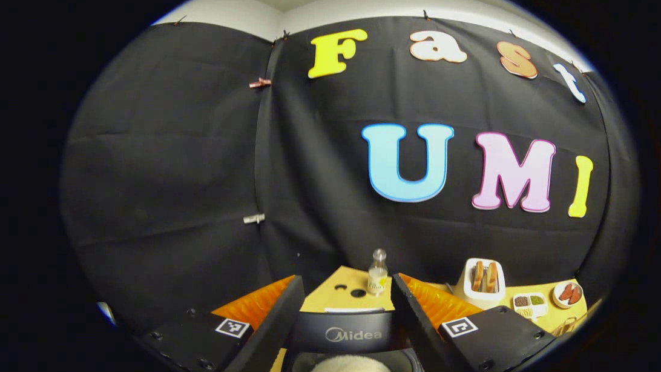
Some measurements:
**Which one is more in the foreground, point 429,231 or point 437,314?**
Point 437,314.

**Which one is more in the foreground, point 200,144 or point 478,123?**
Point 478,123.

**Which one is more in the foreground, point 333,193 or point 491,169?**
Point 491,169.

